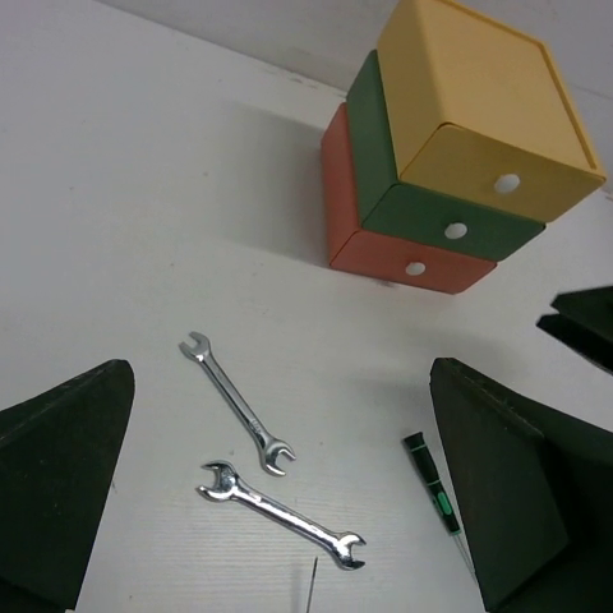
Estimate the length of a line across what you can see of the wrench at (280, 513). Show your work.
Real size ≈ 12.7 cm
Endpoints: (216, 480), (350, 549)
Apparent size = sqrt((350 - 216)^2 + (549 - 480)^2) = 151 px
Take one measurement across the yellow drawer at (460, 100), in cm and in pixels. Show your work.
Real size ≈ 20.3 cm
Endpoints: (382, 78), (588, 138)
Apparent size = sqrt((588 - 382)^2 + (138 - 78)^2) = 215 px
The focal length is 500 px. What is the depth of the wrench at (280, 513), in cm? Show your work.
Distance from the camera = focal length * real size / apparent size = 500 * 12.7 / 151 = 42.1 cm
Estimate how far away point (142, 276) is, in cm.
46.6
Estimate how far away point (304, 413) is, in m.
0.46
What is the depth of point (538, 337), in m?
0.64
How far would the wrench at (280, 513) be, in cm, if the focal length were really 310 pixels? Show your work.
Distance from the camera = focal length * real size / apparent size = 310 * 12.7 / 151 = 26.1 cm
